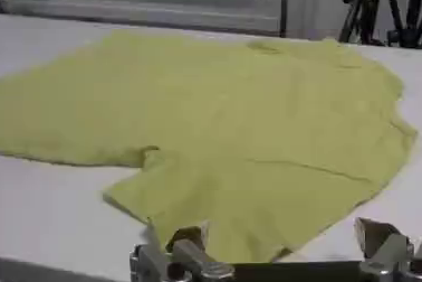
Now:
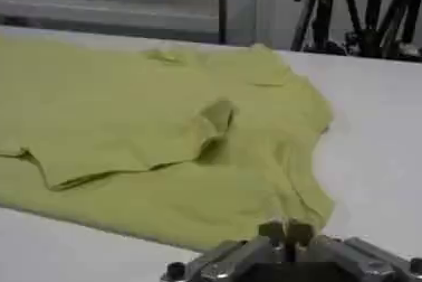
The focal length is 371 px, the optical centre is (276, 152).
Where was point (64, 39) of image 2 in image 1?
[179, 35]
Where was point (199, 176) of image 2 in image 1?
[325, 119]
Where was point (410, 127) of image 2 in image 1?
out of view
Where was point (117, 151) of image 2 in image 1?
[266, 105]
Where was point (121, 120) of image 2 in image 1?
[256, 88]
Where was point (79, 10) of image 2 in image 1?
[159, 13]
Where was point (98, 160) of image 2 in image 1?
[257, 109]
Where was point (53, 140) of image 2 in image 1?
[220, 98]
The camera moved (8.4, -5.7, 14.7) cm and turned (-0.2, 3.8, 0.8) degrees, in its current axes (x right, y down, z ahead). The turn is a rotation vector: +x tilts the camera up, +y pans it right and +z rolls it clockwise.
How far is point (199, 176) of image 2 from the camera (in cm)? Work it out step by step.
In image 1: (325, 119)
Lens distortion: small
Corrected for the turn = (325, 119) rotated by (0.2, -3.8, -0.8) degrees = (300, 117)
Shift in x = 300 − 199 = 101 px
Pixels from centre = 300 − 276 = 24 px
Depth = (focal length × move right − pixels from centre × move ahead) / shift = (371 × 8.4 − 24 × 14.7) / 101 = (3116.4 − 352.8) / 101 = 2763.6 / 101 = 27.4 cm
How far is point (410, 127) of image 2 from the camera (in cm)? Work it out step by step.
In image 1: out of view, so can't triangulate
Depth ≈ 37.2 cm
